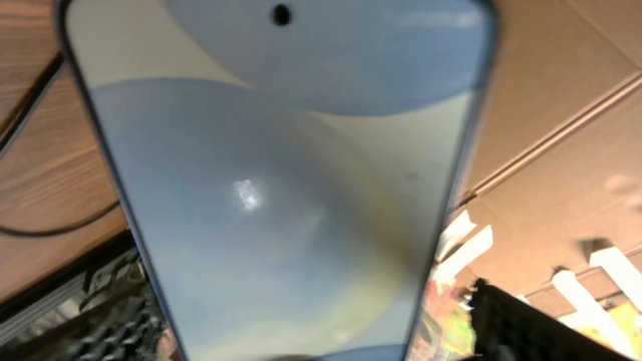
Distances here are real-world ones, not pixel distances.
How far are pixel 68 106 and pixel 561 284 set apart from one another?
101.5 cm

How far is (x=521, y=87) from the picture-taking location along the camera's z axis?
2.191ft

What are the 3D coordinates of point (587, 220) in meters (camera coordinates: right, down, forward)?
(0.592, 0.088, 0.720)

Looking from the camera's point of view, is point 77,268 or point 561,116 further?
point 561,116

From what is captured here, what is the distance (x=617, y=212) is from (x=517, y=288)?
0.990 ft

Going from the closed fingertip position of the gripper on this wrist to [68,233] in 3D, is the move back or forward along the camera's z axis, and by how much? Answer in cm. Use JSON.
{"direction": "forward", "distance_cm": 23.1}

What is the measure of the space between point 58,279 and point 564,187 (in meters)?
0.908

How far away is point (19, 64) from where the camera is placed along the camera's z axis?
168mm

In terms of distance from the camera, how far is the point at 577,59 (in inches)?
24.03

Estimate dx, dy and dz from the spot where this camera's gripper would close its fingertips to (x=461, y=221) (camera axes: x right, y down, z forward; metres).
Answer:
(0.366, 0.071, 0.755)

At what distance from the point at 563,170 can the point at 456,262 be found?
356 mm

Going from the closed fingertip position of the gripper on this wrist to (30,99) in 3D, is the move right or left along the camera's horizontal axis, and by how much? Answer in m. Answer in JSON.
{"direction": "left", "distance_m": 0.168}

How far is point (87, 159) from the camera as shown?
26.6 cm

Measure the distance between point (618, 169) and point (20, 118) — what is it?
35.81 inches

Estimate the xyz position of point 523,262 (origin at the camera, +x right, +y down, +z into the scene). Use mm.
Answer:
(513, 208, 825)

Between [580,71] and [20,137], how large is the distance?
81.8 cm

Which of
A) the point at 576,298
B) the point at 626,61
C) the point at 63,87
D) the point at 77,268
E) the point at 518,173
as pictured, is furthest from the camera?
the point at 576,298

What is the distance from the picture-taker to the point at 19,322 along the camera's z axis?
1.147 feet

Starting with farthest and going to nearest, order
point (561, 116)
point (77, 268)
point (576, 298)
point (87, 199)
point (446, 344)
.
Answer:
point (446, 344) > point (576, 298) > point (561, 116) > point (77, 268) > point (87, 199)

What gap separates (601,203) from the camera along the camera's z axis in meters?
0.695

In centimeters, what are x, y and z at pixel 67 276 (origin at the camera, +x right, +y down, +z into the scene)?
(-29.7, 11.1, 37.7)

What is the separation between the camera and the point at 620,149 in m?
0.641

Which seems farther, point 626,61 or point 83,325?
point 626,61

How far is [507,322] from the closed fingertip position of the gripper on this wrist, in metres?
0.049

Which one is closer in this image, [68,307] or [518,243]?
[68,307]

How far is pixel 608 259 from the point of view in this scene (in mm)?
730

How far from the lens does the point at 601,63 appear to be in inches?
23.56
